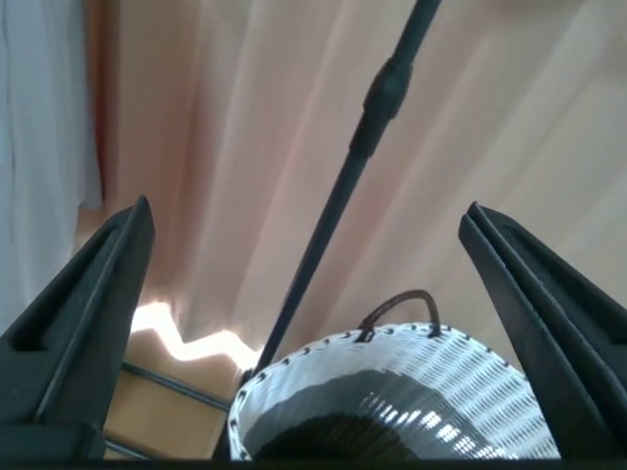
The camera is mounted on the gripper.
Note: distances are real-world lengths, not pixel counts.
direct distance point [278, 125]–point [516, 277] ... 49.5 cm.
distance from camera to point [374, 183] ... 63.7 cm.
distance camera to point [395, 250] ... 71.5 cm.
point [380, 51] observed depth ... 52.4 cm.
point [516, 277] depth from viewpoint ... 14.8 cm.
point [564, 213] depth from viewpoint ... 65.9 cm.
